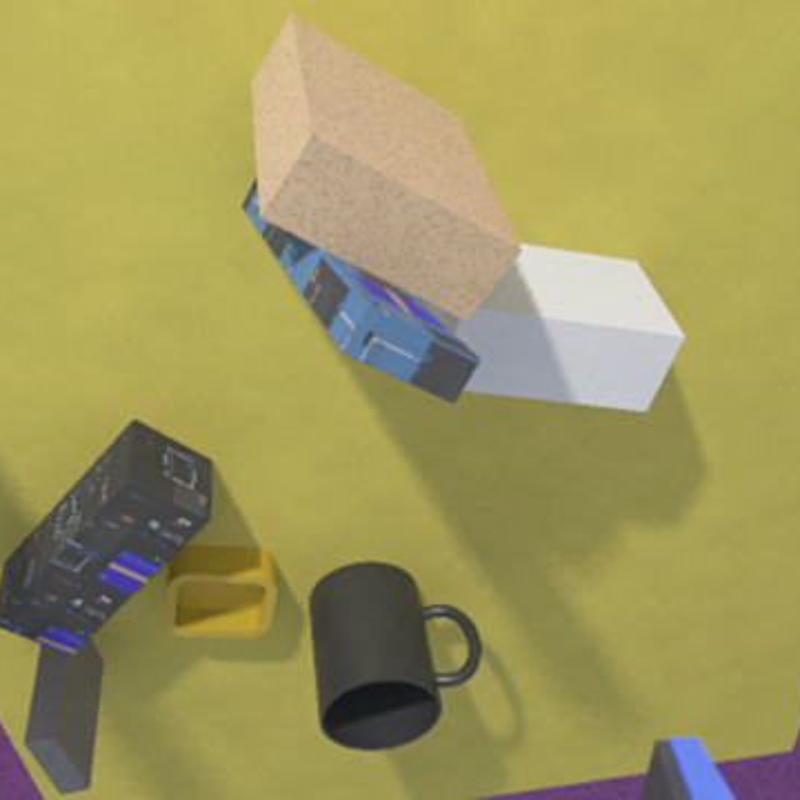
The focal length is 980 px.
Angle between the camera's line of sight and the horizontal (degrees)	50°
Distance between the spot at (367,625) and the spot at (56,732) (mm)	218mm
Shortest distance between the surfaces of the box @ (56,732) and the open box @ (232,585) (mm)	68mm
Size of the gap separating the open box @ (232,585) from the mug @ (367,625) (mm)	30mm
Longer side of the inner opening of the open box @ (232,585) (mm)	62mm
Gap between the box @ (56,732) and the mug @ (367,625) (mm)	167mm
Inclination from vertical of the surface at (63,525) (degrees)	0°
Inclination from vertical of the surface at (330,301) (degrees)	0°
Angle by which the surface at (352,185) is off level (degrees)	0°
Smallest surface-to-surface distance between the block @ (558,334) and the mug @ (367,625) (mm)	222mm
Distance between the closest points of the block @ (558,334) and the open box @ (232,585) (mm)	225mm
